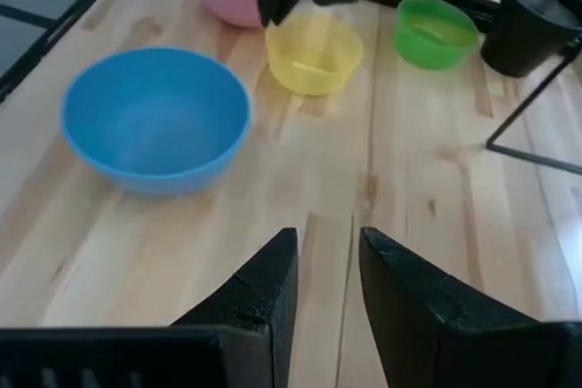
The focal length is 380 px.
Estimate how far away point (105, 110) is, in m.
0.348
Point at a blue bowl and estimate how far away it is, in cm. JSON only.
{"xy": [155, 121], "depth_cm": 38.0}
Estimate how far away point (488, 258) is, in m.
0.379
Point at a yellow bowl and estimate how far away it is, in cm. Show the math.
Pixel: (314, 45)
Opposite edges: (268, 54), (362, 54)
Size in pixels = 362 - 268 = 94 px
Actual size ≈ 11.9 cm
Depth = focal length · actual size / size in pixels = 380 · 11.9 / 94 = 48.1 cm
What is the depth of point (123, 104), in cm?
36.2
